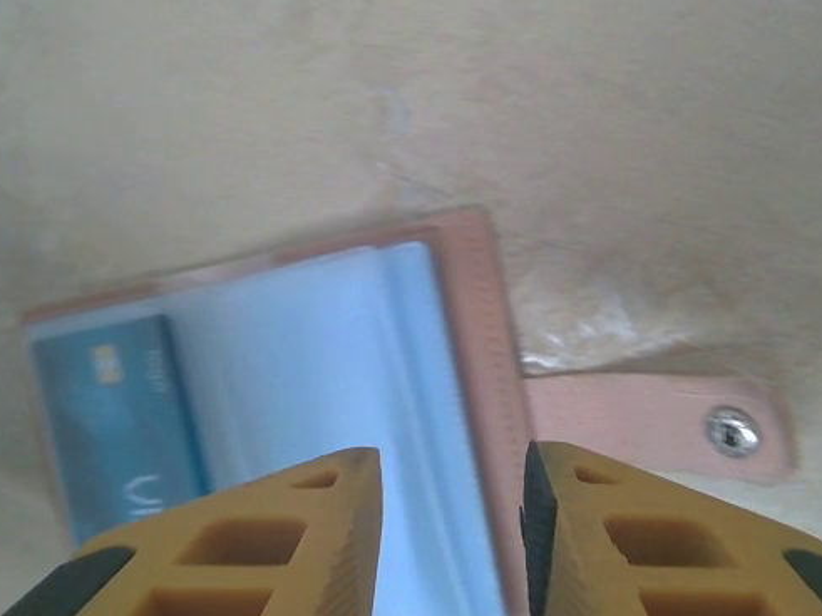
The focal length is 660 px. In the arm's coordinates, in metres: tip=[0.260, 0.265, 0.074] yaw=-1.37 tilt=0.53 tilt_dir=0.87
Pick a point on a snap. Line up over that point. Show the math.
Snap: pixel (734, 429)
Going straight down, the gripper lands at: (552, 368)
Gap right in the image ≈ 0.039 m
Gap up in the image ≈ -0.011 m
Image right, in the arm's axes = (cos(yaw), sin(yaw)) = (cos(-1.37), sin(-1.37)) = (0.199, -0.980)
Image up, in the arm's axes = (-sin(yaw), cos(yaw)) = (0.980, 0.199)
Move = gap right * image right + gap up * image up = 0.039 * (0.199, -0.980) + (-0.011) * (0.980, 0.199) = (-0.003, -0.040) m
Goal = tip + move = (0.260, 0.265) + (-0.003, -0.040) = (0.257, 0.225) m
Distance to move = sqrt((-0.003)^2 + (-0.040)^2) = 0.040 m
Lined up to begin with (within 0.02 m)? 0.040 >= 0.02, so no
